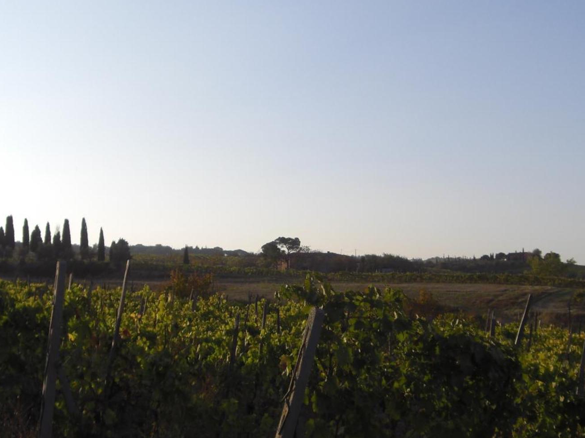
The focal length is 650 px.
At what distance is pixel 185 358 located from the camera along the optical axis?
21.5 ft

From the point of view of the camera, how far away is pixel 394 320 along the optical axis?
4.70 m

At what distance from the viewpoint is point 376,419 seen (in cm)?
486

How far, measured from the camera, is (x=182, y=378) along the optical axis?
5.96m

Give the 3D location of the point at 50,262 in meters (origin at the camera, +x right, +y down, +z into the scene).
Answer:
(-20.63, 3.77, 55.59)

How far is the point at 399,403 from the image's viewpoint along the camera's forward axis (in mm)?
4826

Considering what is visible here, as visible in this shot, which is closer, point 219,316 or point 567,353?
point 567,353

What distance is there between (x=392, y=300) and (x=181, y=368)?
7.36ft

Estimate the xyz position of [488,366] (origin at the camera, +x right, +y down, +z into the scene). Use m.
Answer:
(1.41, 1.06, 4.62)

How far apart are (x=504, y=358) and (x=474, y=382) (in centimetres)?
30

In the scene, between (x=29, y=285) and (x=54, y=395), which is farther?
(x=29, y=285)

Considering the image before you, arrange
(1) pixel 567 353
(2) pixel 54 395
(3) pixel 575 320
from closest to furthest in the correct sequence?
(2) pixel 54 395 < (1) pixel 567 353 < (3) pixel 575 320

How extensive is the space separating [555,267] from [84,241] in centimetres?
5092

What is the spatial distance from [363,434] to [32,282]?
3300 centimetres

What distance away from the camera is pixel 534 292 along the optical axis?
1791 inches

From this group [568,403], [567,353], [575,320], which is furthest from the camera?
[575,320]

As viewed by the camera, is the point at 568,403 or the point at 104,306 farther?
the point at 104,306

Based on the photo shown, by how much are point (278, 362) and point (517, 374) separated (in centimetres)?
261

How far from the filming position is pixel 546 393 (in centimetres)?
472

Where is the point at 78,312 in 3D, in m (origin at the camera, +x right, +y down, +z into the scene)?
(-2.10, 0.92, 6.38)

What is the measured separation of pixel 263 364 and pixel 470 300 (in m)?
37.9

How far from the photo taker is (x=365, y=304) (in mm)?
4785

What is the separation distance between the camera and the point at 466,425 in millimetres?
4701
